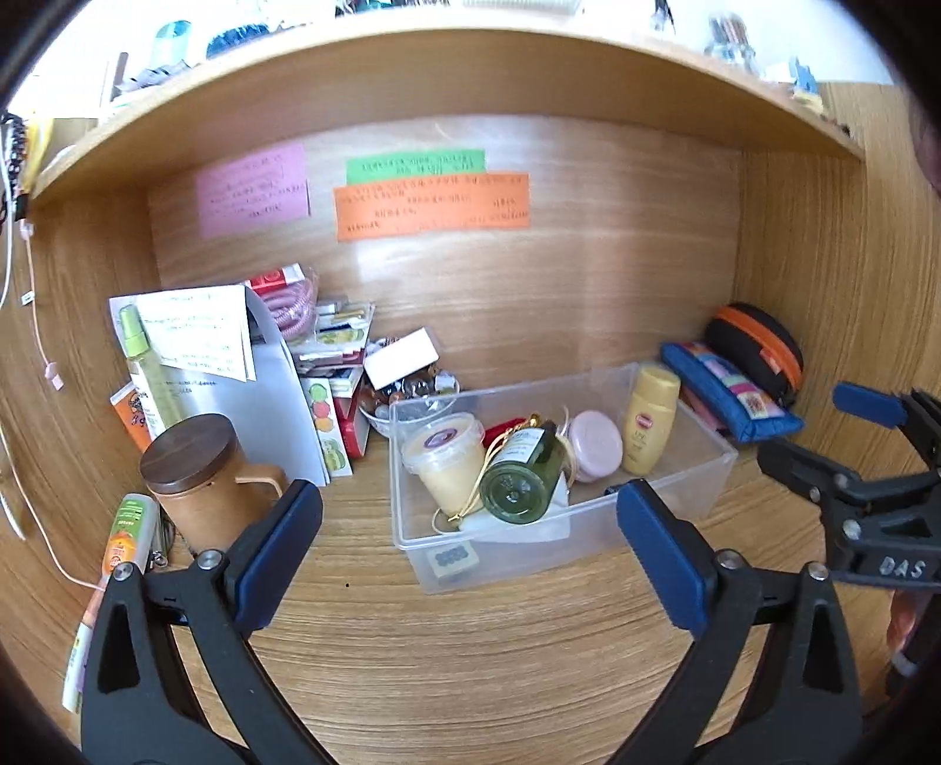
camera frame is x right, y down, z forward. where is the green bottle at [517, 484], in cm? (2.5, 5.5, 18.5)
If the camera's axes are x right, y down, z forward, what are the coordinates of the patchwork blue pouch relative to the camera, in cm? (28.9, 3.8, 28.6)
